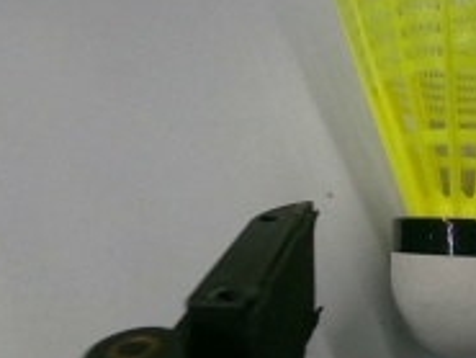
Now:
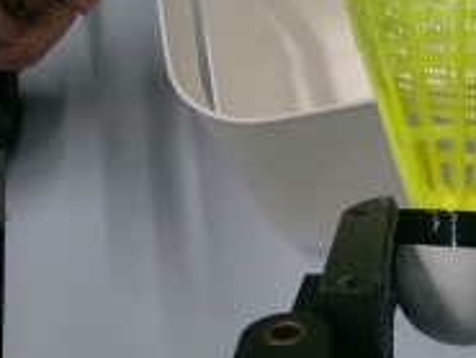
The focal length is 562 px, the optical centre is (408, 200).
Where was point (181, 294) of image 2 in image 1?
out of view
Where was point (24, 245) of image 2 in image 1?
out of view
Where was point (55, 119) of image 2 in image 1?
out of view
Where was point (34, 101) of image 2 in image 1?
out of view
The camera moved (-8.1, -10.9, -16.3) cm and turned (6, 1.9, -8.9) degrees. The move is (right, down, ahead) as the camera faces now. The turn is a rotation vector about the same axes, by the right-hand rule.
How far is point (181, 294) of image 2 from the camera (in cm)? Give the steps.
Match in image 1: out of view, so can't triangulate
Depth by eye ~ 32.2 cm
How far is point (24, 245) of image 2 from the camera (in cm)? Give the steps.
Match in image 1: out of view, so can't triangulate
Depth by eye ~ 33.7 cm
